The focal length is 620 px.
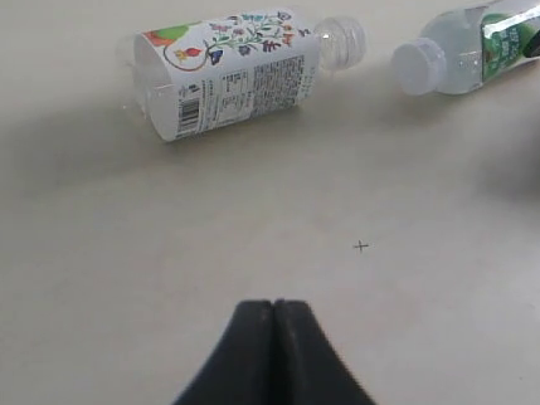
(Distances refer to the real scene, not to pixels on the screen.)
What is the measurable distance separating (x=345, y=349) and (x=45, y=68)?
0.29 metres

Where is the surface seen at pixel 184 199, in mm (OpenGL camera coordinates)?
(-54, 2, -391)

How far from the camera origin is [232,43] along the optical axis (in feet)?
1.30

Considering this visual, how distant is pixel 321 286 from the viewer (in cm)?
36.4

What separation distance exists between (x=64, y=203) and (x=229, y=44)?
0.14 meters

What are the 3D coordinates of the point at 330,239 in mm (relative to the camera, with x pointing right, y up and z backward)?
(38, -23, -386)

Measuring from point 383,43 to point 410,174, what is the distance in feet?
0.51

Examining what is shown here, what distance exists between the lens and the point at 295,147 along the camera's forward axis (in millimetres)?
435

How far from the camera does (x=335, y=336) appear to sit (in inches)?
13.55

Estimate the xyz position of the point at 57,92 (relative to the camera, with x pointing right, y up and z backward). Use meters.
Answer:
(-0.151, 0.078, -0.439)

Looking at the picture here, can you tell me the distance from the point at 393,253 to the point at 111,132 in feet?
0.67

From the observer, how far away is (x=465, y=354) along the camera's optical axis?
349 mm

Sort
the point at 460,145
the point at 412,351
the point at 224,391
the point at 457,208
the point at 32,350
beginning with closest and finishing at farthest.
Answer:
the point at 224,391 → the point at 32,350 → the point at 412,351 → the point at 457,208 → the point at 460,145

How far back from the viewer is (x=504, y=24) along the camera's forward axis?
463 millimetres

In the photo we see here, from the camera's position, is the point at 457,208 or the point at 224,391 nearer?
the point at 224,391

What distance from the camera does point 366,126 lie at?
46.1 centimetres

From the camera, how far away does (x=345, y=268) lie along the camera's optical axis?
0.37m

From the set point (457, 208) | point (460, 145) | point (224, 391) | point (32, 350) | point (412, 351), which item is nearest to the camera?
point (224, 391)

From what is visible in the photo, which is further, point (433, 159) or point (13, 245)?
point (433, 159)

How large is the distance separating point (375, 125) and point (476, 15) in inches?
4.31

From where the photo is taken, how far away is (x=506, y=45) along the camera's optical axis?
1.518 ft

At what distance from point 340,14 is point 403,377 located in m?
0.34
